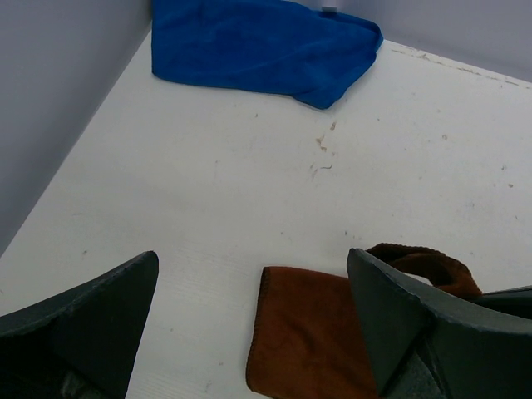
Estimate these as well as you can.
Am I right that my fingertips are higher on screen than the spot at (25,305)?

Yes.

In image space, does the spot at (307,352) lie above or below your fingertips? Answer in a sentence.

The spot at (307,352) appears below the fingertips in the picture.

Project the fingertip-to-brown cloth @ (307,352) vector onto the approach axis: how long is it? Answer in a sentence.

The brown cloth @ (307,352) lies ahead of the gripper tips, along the gripper axis, by 2.4 centimetres.

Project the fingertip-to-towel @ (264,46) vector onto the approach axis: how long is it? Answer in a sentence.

The towel @ (264,46) lies ahead of the gripper tips, along the gripper axis, by 40.1 centimetres.

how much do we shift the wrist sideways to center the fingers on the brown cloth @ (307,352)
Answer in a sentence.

The left-right offset of the brown cloth @ (307,352) with respect to the end effector is 4.6 centimetres right.

